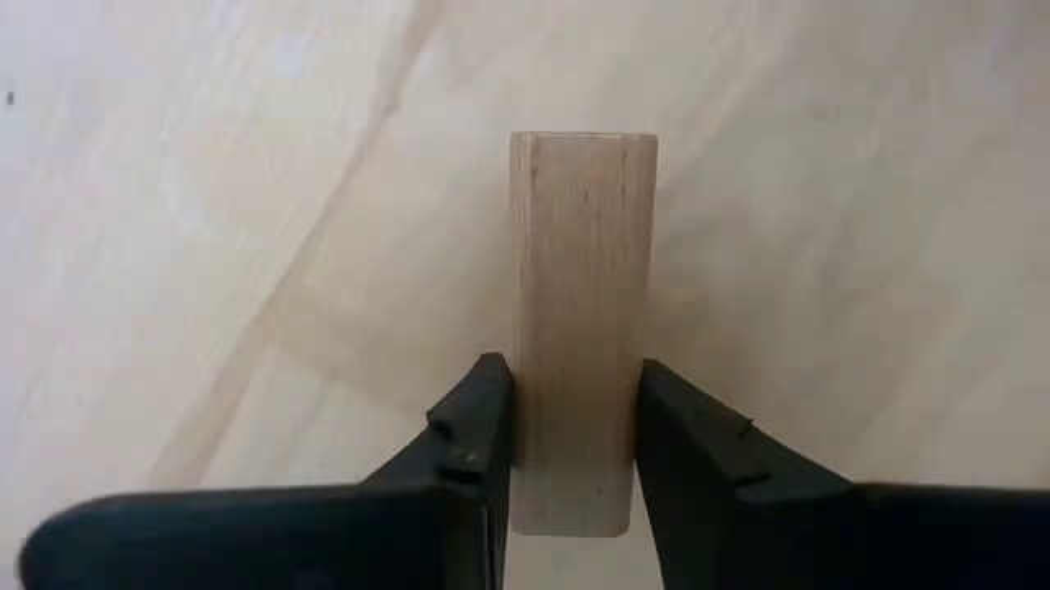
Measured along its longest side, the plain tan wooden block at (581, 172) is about 7.4 cm.
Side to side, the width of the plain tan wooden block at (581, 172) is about 2.2 cm.
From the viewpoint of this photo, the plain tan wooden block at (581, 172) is 9.0 cm away.
